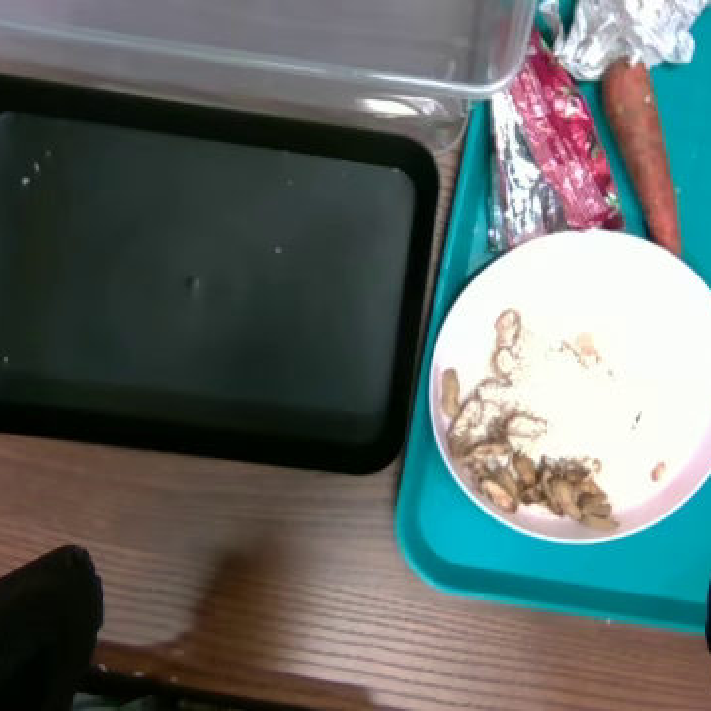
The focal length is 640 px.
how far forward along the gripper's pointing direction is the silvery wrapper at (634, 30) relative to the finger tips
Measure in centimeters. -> Roughly 32.2 centimeters.
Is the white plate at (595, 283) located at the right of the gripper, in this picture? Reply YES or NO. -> YES.
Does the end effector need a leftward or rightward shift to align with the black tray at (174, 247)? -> Left.
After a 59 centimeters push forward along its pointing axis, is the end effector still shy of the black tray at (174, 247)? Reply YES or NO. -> NO.
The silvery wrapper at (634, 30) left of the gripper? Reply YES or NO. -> NO.
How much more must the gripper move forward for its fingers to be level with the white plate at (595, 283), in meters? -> Roughly 0.293 meters.
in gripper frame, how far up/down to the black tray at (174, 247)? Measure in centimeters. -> 3.5 centimeters down.
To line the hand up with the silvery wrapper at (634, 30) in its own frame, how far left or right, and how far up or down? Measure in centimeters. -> 12.5 centimeters to the right, then 7.9 centimeters up.
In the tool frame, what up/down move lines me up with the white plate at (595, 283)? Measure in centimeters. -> 5.7 centimeters down.
